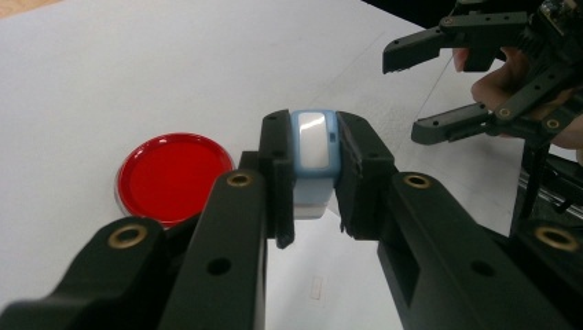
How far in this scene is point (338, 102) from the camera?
0.30 meters

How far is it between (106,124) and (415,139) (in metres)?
0.23

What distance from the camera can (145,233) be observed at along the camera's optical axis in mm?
61

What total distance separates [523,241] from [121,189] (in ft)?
0.67

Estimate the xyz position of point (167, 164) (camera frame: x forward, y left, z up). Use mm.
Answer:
(210, 88, 1)

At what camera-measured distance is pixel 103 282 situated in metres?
0.05

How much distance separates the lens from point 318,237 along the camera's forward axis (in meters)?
0.21

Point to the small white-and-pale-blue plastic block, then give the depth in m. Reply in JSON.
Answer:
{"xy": [314, 160], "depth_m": 0.102}

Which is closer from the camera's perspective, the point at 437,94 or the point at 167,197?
the point at 167,197

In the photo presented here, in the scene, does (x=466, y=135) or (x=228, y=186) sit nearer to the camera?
(x=228, y=186)

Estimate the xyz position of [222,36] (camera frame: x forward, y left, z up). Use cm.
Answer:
(33.2, 7.8, 14.4)

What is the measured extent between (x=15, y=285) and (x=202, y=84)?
0.20 meters

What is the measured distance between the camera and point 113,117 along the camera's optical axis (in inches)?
9.51

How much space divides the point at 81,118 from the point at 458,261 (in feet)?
0.90

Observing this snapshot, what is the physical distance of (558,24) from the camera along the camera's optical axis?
0.17 m

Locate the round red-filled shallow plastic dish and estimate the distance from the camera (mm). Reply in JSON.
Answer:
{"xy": [173, 176], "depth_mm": 205}

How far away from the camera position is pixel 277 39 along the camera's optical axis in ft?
1.14

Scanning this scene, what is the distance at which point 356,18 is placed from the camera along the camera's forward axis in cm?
40.9

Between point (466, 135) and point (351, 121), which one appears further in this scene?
point (466, 135)
